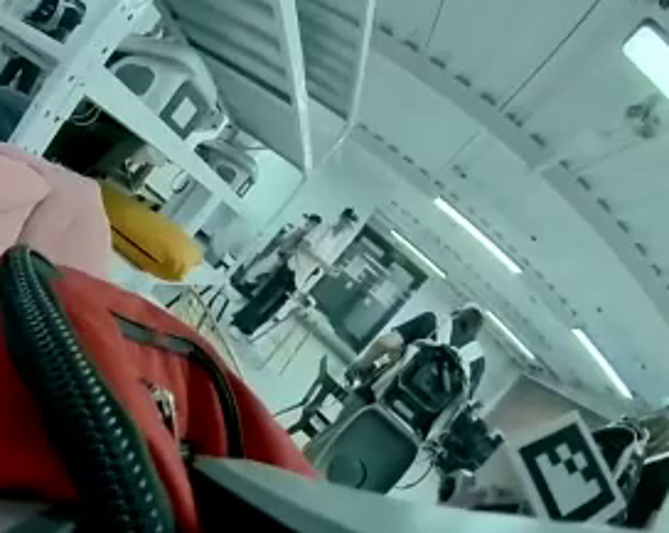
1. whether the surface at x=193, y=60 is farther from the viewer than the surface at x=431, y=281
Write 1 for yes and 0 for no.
0
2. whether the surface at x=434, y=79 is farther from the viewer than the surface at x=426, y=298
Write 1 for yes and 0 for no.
0
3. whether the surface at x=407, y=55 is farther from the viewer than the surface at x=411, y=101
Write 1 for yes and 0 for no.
0
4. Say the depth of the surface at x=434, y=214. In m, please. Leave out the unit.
4.68
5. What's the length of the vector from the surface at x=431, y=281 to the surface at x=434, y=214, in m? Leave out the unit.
0.78
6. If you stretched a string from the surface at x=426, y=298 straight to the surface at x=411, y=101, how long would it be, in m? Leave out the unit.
2.26
